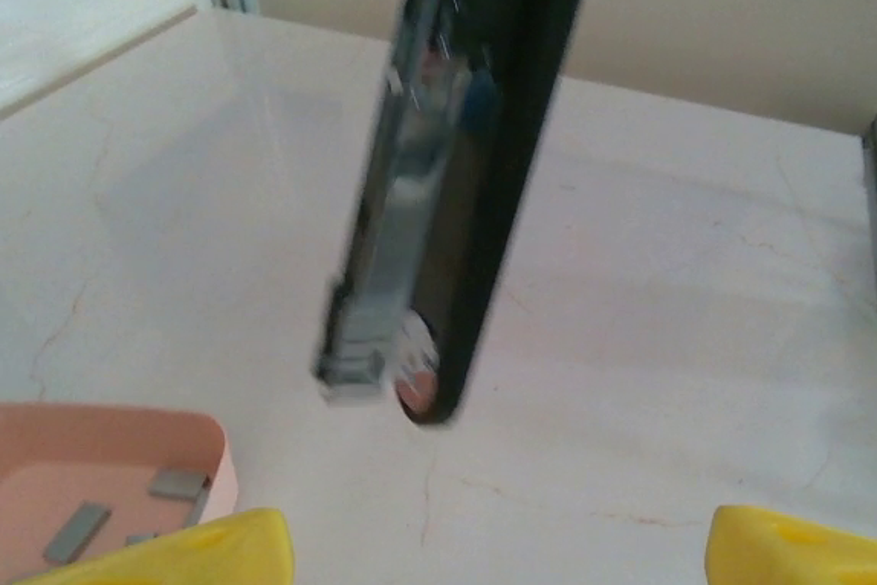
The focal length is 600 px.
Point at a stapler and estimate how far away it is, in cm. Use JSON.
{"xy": [486, 14], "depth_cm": 12.9}
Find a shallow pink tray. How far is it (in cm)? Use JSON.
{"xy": [66, 454], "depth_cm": 29.6}
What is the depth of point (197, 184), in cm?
45.7
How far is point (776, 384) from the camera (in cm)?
34.8
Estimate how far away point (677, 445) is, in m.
0.319
